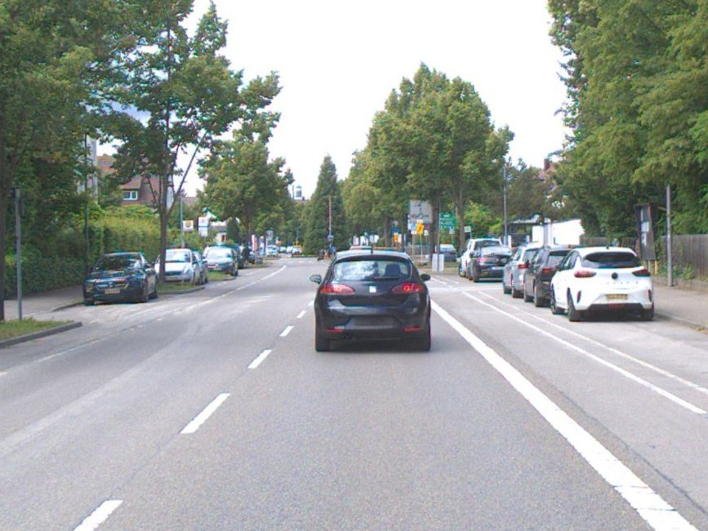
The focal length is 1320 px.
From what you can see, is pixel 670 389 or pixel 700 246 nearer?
pixel 670 389

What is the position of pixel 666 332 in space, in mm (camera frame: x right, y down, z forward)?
(5504, 1129, 22966)

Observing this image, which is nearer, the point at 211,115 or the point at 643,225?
the point at 643,225

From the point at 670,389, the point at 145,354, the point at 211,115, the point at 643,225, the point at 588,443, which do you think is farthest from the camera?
the point at 211,115

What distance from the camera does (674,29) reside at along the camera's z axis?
4230 cm

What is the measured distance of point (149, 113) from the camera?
4971cm

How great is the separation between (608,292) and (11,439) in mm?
16986

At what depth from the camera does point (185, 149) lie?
5074 centimetres

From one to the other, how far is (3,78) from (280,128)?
27252mm

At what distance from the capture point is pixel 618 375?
15.8m

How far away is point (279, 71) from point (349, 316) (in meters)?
32.4

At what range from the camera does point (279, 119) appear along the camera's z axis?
4938 cm

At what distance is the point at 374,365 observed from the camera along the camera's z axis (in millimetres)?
17225

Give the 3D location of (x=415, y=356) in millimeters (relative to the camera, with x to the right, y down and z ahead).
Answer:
(865, 1214, 18539)

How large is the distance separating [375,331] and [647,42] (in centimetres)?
2366

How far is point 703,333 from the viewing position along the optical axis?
22700 millimetres

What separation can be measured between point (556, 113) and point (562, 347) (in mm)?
30946

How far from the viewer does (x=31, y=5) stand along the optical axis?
19.6m

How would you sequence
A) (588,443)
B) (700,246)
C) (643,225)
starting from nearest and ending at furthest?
(588,443) → (700,246) → (643,225)

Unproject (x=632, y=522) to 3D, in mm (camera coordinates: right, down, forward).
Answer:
(1583, 1392, 7453)

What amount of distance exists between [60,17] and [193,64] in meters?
27.0

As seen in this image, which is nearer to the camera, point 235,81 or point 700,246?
point 700,246

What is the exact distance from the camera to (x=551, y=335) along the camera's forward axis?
2273cm
